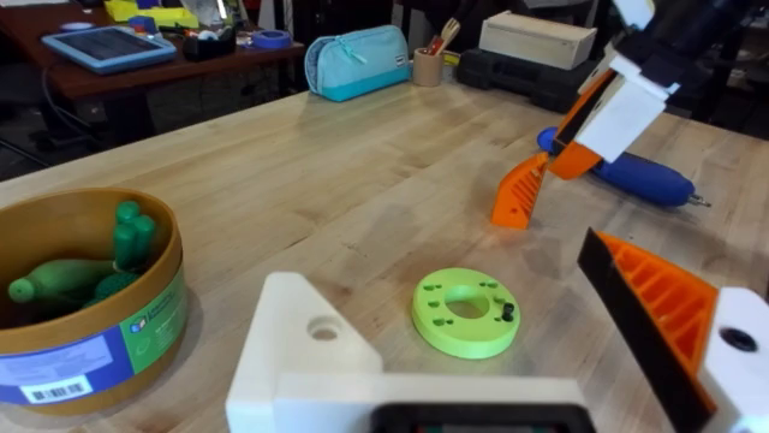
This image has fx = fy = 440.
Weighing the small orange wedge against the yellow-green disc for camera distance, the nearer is the yellow-green disc.
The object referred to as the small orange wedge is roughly 0.081m long.
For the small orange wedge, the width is 0.041m.
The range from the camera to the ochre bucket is 0.265m.
